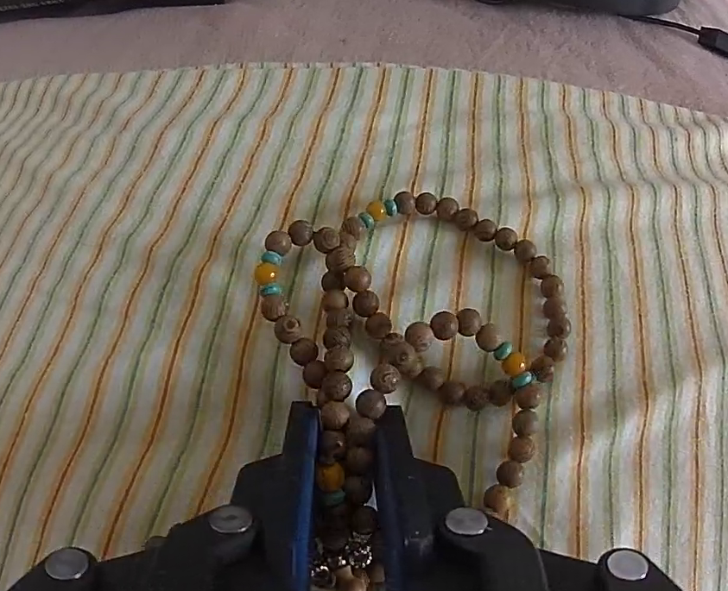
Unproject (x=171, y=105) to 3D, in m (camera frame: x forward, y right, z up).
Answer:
(0.190, -0.075, 0.075)

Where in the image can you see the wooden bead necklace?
(419, 301)

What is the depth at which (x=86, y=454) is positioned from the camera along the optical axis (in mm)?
118

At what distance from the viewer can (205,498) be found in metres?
0.115

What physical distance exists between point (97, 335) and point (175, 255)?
1.31 inches

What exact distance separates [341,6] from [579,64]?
120 mm

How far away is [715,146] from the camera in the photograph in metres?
0.180

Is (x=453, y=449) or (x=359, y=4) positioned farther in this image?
(x=359, y=4)

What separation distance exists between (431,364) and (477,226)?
4.6 cm

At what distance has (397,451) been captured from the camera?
4.05 inches

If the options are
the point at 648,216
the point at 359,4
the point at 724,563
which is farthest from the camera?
the point at 359,4

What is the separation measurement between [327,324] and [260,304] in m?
0.019

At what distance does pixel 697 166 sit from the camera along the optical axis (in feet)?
0.567

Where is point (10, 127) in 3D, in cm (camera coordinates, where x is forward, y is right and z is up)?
(18.7, -15.4, 7.3)

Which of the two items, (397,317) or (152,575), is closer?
(152,575)

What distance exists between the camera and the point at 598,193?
163 millimetres

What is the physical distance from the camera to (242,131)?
18.0 cm

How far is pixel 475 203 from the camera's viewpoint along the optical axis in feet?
0.530
